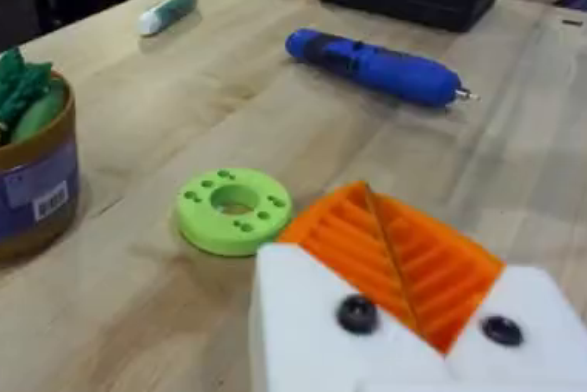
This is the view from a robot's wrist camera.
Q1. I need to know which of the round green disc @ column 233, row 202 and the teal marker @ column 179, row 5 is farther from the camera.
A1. The teal marker.

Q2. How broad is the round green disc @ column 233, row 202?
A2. About 3.3in.

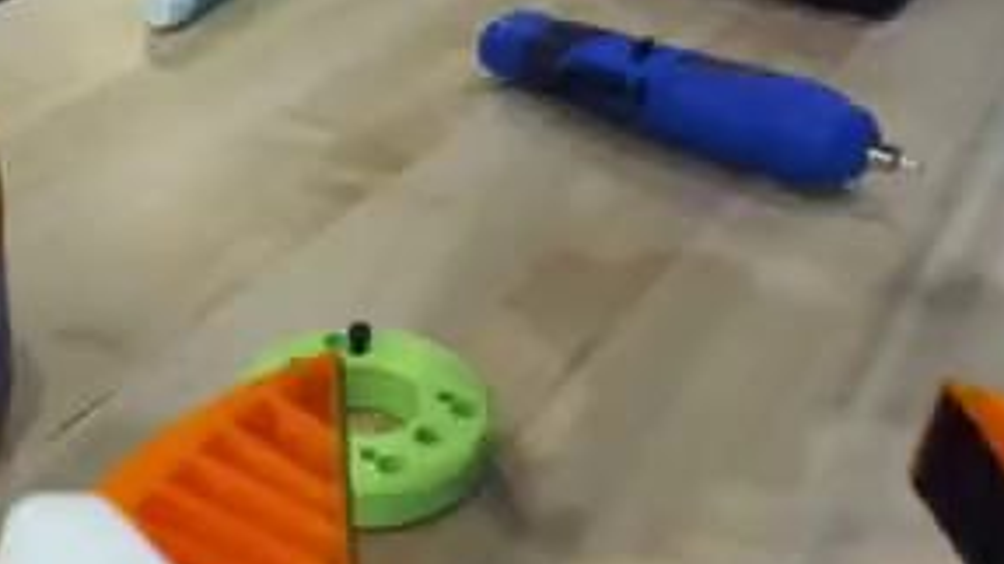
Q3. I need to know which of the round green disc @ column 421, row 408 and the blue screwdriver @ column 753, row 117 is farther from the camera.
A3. The blue screwdriver.

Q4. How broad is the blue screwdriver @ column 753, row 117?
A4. About 1.7in.

